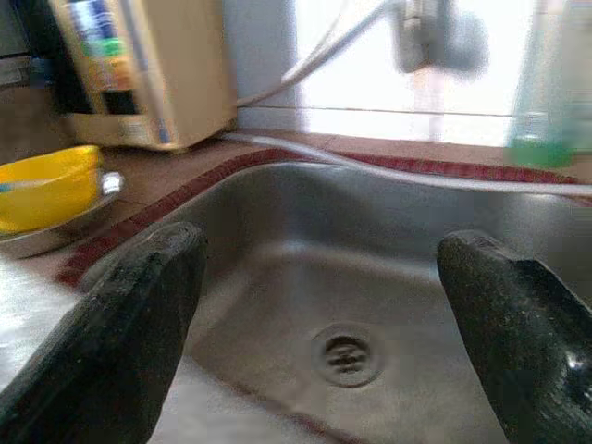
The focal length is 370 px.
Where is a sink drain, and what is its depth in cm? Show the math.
Location: (344, 356)
Edges: (313, 356), (380, 356)
Span in the image = 380 - 313 = 67 px
Physical span: about 7.7 cm
Depth = focal length * physical span / span in the image = 370 * 7.7 / 67 = 42.5 cm
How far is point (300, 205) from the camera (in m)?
0.52
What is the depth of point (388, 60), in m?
0.47
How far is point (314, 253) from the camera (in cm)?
53.7
